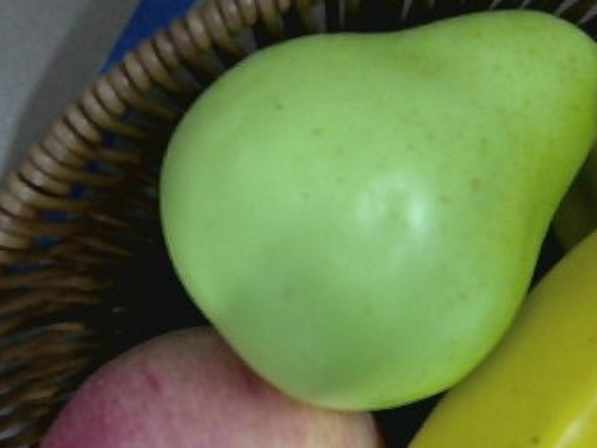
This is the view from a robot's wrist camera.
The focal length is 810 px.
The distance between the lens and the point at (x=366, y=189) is 12.8 cm.
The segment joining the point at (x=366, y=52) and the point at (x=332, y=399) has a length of 6.1 cm.
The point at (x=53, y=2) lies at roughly 17.6 cm from the camera.
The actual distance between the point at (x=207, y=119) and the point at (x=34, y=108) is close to 6.3 cm.
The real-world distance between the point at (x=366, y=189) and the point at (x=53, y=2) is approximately 8.8 cm.
